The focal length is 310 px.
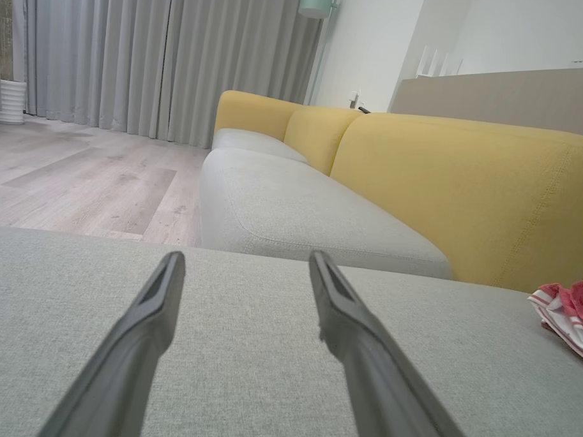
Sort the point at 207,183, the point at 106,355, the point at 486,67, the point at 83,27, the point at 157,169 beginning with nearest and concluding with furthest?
the point at 106,355 → the point at 207,183 → the point at 486,67 → the point at 157,169 → the point at 83,27

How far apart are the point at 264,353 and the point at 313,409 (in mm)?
58

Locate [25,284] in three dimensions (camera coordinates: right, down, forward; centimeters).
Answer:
(-24.5, 6.1, 24.8)

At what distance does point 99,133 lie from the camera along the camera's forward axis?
2898 millimetres

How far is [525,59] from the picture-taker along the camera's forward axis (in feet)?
4.853

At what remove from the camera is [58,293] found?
0.250 meters

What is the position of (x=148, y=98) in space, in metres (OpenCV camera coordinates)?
(-1.540, -1.305, 3.232)

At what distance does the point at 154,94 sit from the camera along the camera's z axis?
127.47 inches

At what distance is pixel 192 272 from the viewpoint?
13.63 inches

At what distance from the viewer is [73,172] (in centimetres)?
164.2

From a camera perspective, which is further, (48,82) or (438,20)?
(48,82)

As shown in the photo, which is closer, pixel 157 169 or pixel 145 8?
pixel 157 169

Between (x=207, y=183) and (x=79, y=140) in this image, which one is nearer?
(x=207, y=183)

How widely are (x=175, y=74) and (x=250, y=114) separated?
115.0 cm

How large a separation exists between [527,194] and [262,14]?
3.367 metres

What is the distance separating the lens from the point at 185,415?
7.18 inches

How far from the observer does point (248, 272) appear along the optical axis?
38.5cm

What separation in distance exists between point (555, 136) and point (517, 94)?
524 mm

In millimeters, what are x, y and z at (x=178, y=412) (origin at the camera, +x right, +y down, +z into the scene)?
(-71, 124, 182)

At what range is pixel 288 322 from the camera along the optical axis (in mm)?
300

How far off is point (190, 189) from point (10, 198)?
3.105ft

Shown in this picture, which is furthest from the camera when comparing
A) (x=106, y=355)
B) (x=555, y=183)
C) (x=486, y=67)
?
(x=486, y=67)

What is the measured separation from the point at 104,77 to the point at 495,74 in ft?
11.051
